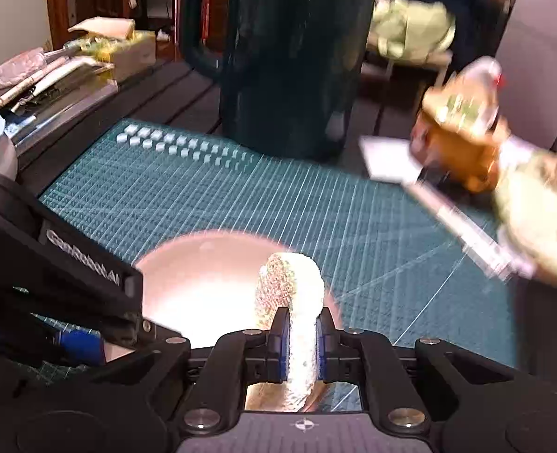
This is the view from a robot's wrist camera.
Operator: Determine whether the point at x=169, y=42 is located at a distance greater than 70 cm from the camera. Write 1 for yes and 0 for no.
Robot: 1
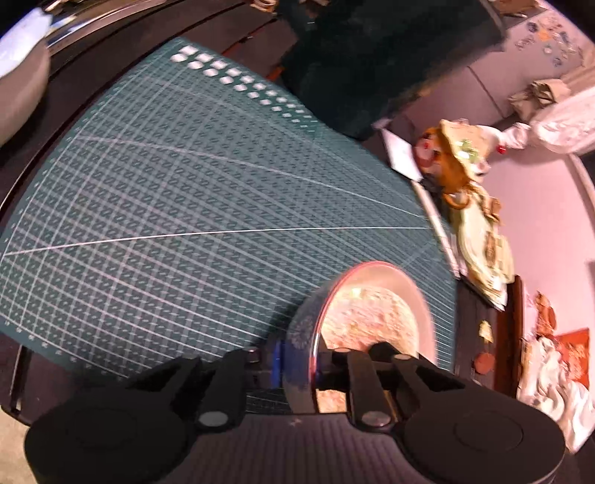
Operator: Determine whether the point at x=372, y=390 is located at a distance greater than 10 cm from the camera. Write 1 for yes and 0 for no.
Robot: 0
